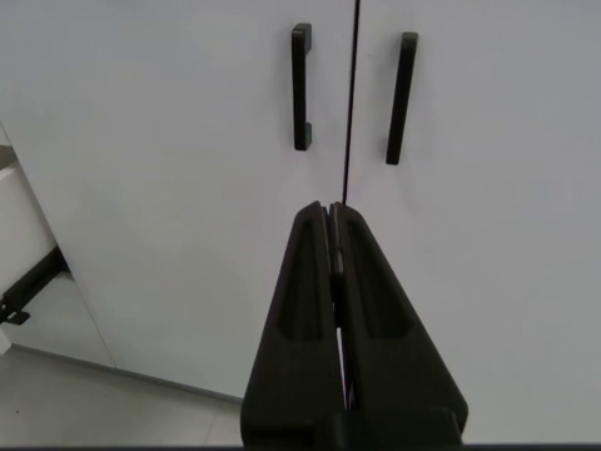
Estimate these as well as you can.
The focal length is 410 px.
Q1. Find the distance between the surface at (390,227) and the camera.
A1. 16.0 inches

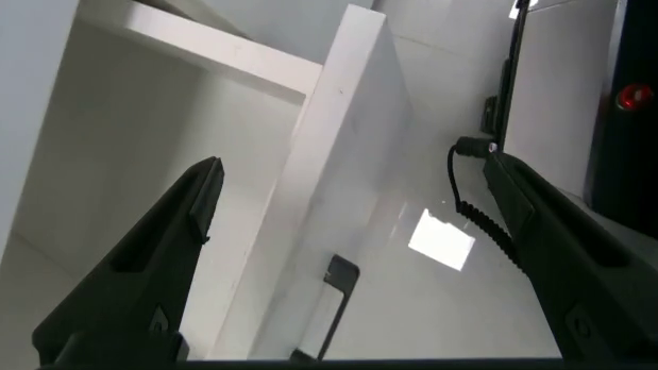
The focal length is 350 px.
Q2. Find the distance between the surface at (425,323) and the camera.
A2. 25.4 inches

